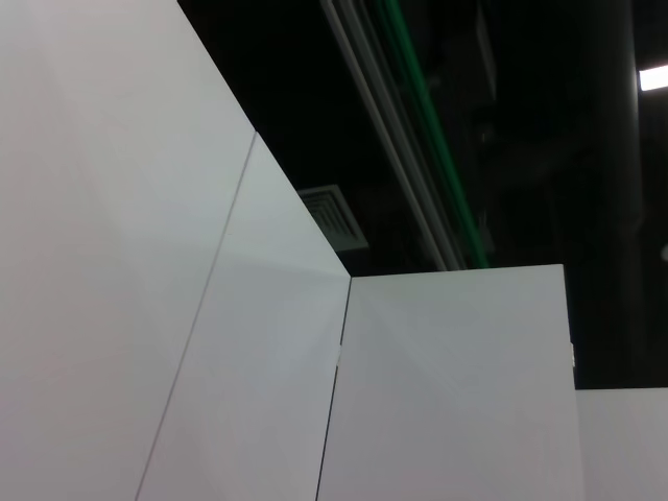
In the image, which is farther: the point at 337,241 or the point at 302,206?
the point at 337,241

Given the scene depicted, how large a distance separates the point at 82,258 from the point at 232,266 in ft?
0.819

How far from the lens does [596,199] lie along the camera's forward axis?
2.995m

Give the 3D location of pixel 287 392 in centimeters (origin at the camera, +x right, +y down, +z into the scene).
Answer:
(-5.7, 20.1, 91.9)

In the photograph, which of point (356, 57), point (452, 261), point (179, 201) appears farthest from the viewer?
point (452, 261)

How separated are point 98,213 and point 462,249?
2460mm

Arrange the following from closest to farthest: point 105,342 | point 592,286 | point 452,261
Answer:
point 105,342, point 452,261, point 592,286

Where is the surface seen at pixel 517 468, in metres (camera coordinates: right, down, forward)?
(0.265, 0.300, 0.895)

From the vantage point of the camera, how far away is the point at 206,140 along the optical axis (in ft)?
2.645

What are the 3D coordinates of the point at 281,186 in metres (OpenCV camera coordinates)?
(-0.070, -0.104, 0.975)

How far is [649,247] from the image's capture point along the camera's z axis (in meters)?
3.359

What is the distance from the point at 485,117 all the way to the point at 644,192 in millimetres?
973

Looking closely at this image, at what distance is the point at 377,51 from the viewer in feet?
6.995

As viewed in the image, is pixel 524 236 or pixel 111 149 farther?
pixel 524 236

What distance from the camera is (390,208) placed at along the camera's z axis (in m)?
2.748

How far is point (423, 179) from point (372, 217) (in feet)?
1.143

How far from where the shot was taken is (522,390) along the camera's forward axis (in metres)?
0.958

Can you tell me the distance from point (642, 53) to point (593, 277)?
1.407 meters

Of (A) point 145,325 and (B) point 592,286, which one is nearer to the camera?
(A) point 145,325

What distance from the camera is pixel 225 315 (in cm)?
80.2

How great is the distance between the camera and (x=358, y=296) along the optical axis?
45.07 inches

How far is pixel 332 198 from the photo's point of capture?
8.858 ft

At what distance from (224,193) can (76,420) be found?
35.5 centimetres
